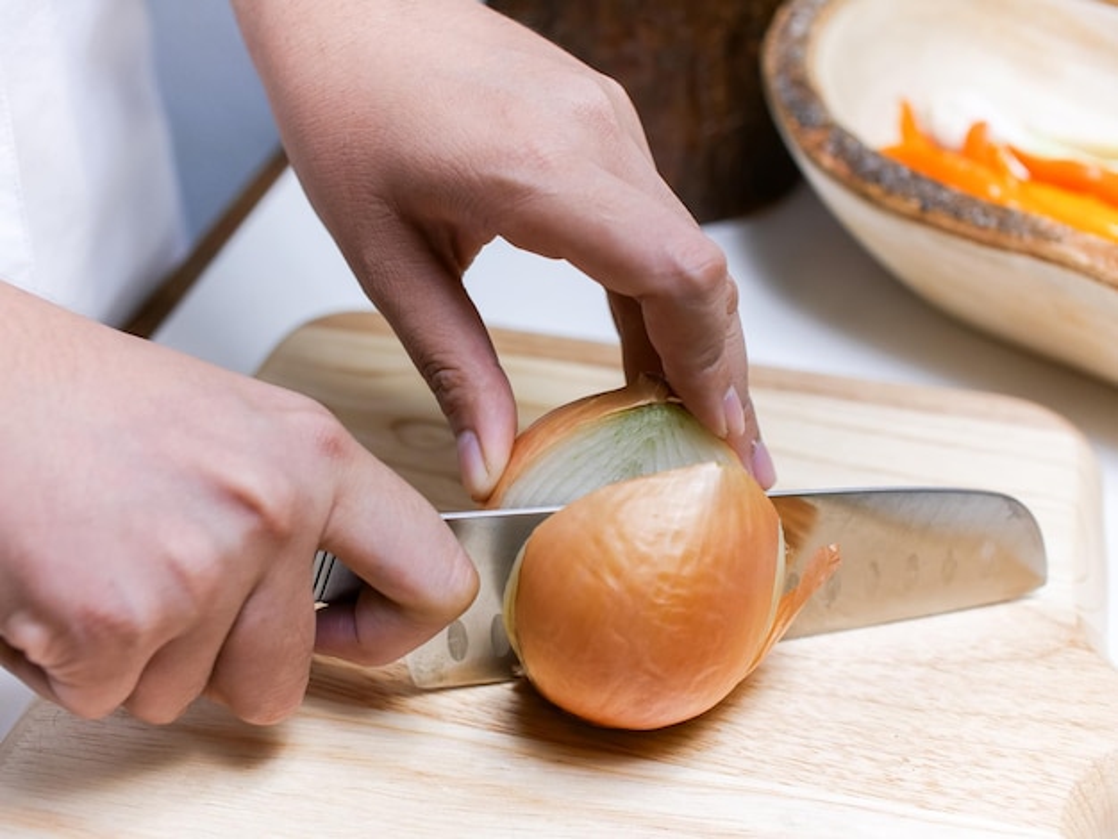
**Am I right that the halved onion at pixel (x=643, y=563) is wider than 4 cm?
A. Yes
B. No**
A.

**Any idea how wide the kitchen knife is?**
4 cm

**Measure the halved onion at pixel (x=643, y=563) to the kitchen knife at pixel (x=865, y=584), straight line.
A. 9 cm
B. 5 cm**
A.

